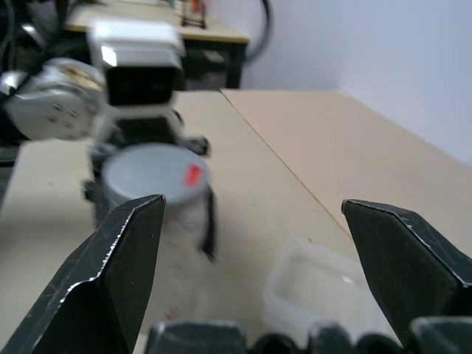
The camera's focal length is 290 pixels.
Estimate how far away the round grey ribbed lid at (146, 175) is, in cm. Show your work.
True size: about 5.1 cm
Opposite edges: (102, 175), (209, 175)
Size in pixels = 209 - 102 = 107 px
Distance = focal length * true size / size in pixels = 290 * 5.1 / 107 = 13.8 cm
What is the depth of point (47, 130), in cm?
24.3
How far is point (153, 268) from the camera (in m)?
0.09
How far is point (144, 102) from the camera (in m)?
0.18
